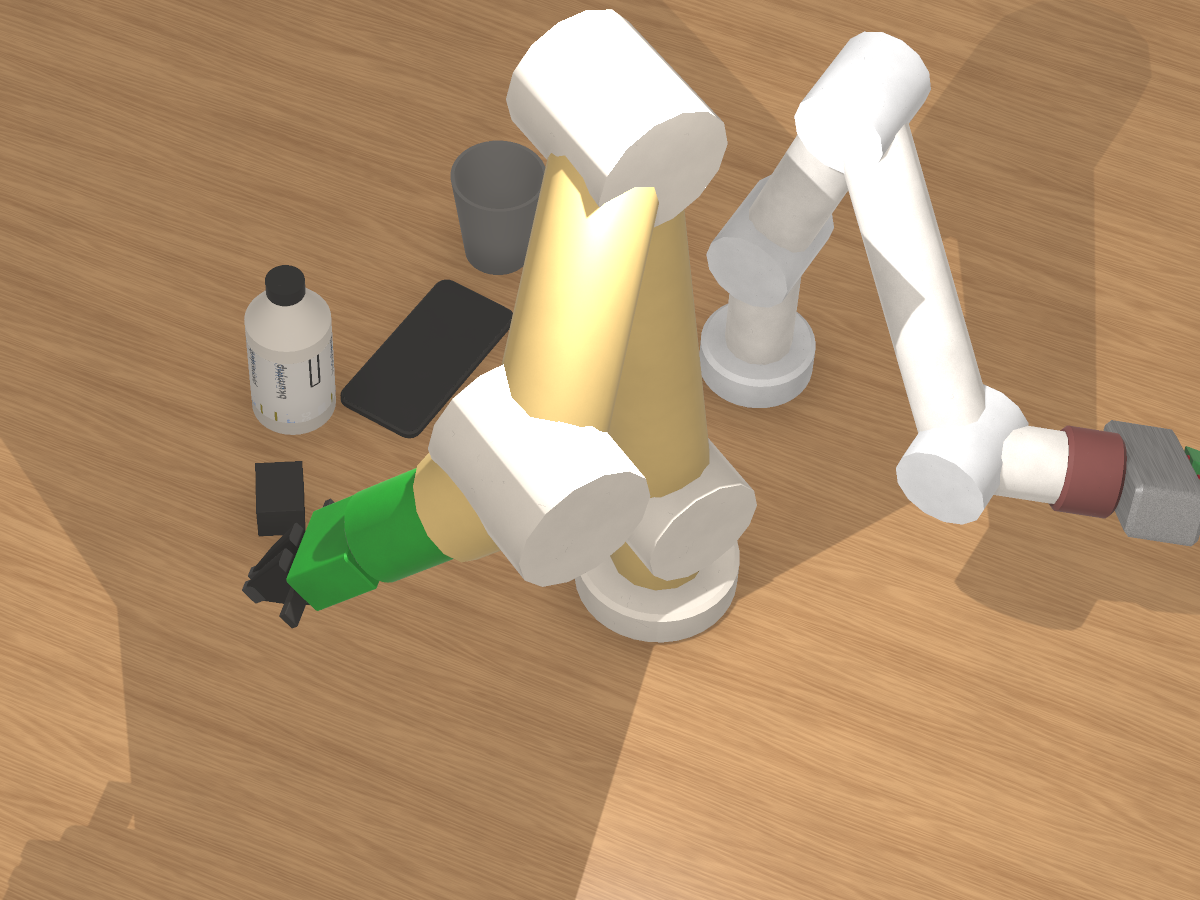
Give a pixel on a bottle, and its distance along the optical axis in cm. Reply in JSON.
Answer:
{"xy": [290, 354], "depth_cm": 224.0}

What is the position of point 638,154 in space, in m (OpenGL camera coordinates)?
(0.023, 0.175, -1.749)

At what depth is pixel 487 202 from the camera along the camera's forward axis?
7.988ft

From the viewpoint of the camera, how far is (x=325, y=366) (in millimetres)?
2276

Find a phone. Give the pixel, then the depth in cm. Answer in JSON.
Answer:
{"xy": [427, 358], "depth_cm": 235.9}

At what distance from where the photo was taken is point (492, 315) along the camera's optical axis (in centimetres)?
238.9

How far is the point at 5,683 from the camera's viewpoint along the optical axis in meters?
2.168

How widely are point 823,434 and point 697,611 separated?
22.4 centimetres

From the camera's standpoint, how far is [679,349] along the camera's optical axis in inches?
77.30

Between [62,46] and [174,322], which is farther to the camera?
[62,46]

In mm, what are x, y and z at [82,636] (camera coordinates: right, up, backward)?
(-385, -139, -2195)

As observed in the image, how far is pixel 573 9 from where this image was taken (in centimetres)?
261.9

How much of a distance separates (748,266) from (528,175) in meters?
0.258

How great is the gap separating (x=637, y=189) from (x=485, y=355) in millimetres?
612

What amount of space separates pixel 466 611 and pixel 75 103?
0.625 meters

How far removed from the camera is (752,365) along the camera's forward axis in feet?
7.650

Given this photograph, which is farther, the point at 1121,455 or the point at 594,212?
the point at 1121,455

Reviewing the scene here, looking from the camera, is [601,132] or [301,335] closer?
[601,132]

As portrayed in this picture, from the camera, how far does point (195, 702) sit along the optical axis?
7.098 ft
